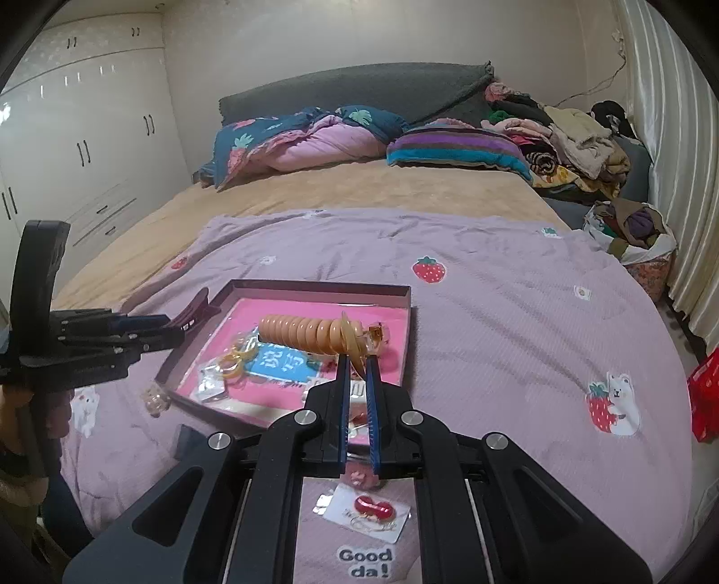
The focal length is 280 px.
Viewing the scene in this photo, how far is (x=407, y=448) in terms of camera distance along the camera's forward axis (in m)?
0.07

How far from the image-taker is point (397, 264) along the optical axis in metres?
0.47

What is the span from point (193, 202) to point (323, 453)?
4.782 feet

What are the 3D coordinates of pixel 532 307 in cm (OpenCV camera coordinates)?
(25.6, 1.8, 34.4)

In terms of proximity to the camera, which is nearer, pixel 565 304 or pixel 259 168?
pixel 565 304

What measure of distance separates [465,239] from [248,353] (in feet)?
1.46

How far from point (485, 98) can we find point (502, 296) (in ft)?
6.00

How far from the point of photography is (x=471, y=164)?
0.96m

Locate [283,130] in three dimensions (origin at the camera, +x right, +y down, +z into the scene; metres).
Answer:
(-0.352, -0.795, 1.123)

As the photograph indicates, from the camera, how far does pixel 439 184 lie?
84.0 cm

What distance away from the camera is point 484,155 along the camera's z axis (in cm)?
93.1

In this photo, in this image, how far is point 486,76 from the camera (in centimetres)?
128.8

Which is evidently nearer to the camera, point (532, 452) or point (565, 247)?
point (532, 452)

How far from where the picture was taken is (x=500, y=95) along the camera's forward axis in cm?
127.1

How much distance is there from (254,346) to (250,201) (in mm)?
783

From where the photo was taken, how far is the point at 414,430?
0.07 meters
